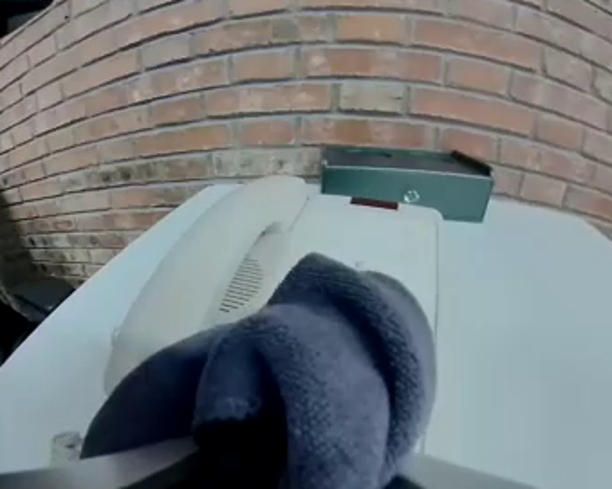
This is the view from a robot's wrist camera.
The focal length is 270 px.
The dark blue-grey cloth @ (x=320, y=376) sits 0.060 meters from the camera.
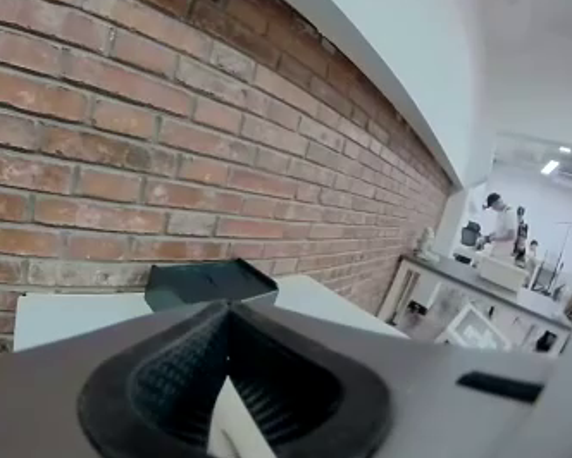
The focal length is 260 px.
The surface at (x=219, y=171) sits 0.526 meters from the camera.
